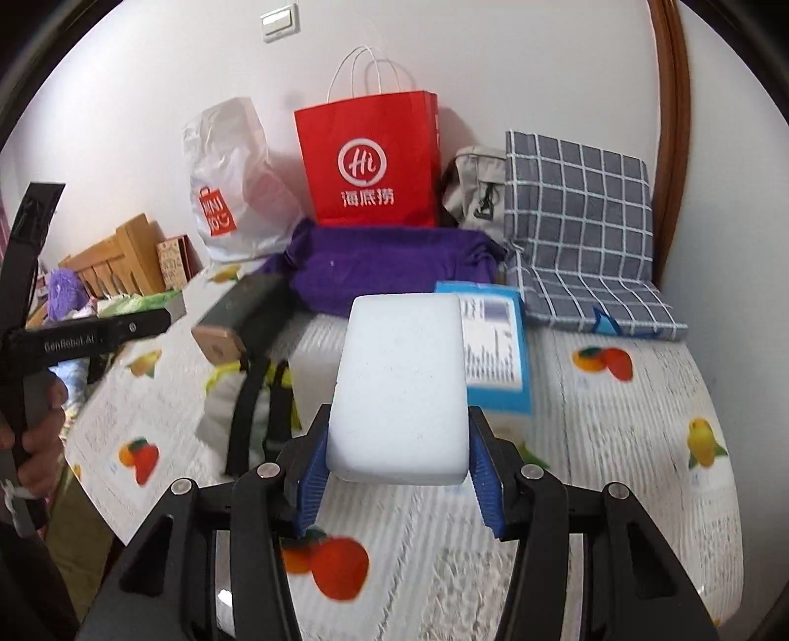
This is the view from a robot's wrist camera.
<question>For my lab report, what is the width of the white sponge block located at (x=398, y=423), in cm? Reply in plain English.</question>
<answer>The width of the white sponge block located at (x=398, y=423) is 4.8cm.</answer>
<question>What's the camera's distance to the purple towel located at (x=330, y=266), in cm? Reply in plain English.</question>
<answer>The purple towel located at (x=330, y=266) is at a depth of 48.7cm.</answer>
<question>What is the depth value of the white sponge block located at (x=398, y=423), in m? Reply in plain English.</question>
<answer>The white sponge block located at (x=398, y=423) is at a depth of 0.100m.</answer>
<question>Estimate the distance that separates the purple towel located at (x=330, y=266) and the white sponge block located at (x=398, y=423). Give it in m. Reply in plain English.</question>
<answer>The purple towel located at (x=330, y=266) and the white sponge block located at (x=398, y=423) are 0.430m apart.</answer>
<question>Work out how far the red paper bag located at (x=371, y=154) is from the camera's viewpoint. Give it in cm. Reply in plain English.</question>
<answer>The depth of the red paper bag located at (x=371, y=154) is 43.4cm.</answer>
